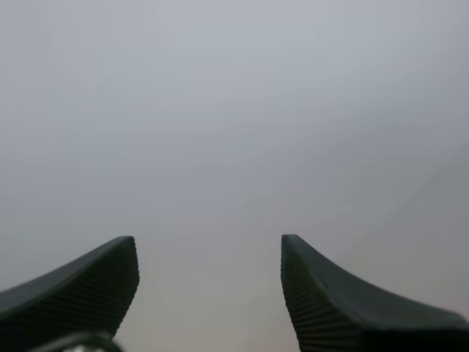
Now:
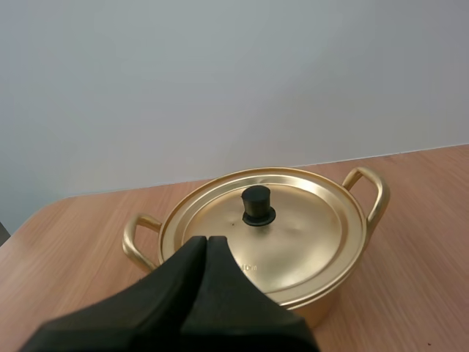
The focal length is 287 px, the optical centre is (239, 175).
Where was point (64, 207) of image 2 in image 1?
out of view
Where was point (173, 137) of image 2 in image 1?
[191, 328]
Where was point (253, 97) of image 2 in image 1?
[265, 298]
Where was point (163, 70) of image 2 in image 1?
[191, 273]
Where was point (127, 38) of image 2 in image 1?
[166, 249]
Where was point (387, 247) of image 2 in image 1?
out of view
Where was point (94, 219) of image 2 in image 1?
out of view
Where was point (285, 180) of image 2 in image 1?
out of view
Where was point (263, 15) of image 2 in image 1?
[275, 238]
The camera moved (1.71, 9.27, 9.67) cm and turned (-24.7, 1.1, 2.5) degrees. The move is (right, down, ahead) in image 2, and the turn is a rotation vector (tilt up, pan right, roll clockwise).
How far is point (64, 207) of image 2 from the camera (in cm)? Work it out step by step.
Same point in image 1: out of view, so can't triangulate
Estimated depth: about 44.5 cm
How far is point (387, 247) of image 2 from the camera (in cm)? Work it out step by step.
Same point in image 1: out of view, so can't triangulate
Estimated depth: about 28.0 cm
